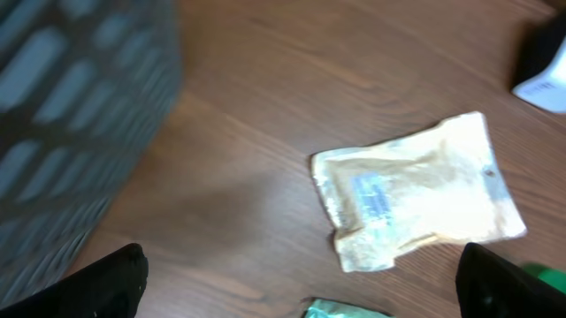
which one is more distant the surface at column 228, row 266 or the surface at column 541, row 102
The surface at column 541, row 102.
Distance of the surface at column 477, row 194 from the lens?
34.7 cm.
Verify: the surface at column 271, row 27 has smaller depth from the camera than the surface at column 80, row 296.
No.
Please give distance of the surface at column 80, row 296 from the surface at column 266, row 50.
32.4 cm.
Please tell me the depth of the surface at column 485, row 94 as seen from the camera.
39.4 cm.
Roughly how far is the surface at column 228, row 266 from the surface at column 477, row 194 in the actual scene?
30.8 cm.
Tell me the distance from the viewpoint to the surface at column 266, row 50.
34.5 cm.
